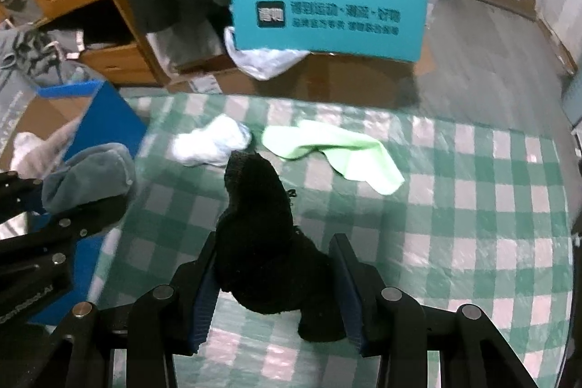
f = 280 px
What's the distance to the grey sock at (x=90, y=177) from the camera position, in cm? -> 13.1 cm
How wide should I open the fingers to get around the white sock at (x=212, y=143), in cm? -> 5.0 cm
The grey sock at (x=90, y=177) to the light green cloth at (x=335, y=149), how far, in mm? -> 240 mm
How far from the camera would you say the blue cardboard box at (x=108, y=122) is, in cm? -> 29.9 cm
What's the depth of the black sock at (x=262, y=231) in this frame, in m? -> 0.097 m
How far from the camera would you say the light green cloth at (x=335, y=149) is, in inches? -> 11.9 in
